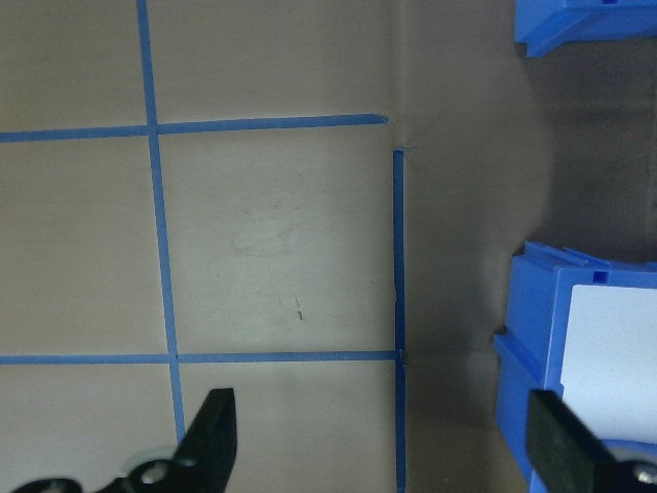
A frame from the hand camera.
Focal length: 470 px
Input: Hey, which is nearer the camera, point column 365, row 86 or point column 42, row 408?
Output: point column 365, row 86
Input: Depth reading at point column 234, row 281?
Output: 48.7 centimetres
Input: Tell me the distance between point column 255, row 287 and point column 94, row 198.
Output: 18.5 centimetres
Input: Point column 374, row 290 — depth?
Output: 48.0 centimetres
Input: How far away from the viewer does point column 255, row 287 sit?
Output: 48.7 centimetres
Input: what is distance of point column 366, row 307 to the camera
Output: 48.3 centimetres
